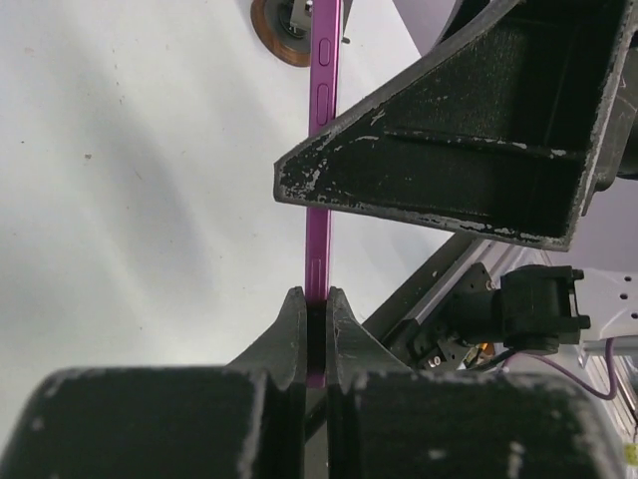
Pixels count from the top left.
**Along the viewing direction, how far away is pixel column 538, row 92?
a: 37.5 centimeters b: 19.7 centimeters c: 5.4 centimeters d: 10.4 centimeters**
d

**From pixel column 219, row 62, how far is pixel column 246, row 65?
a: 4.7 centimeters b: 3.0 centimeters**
b

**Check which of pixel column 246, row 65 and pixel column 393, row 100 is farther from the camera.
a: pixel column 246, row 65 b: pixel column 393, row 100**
a

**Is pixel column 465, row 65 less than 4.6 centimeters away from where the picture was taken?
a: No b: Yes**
a

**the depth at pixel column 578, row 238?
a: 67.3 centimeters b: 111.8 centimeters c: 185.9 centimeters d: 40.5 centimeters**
a

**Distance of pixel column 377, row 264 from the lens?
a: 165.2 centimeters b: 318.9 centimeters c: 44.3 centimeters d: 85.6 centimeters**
c

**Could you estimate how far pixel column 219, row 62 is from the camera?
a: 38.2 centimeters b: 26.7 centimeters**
a

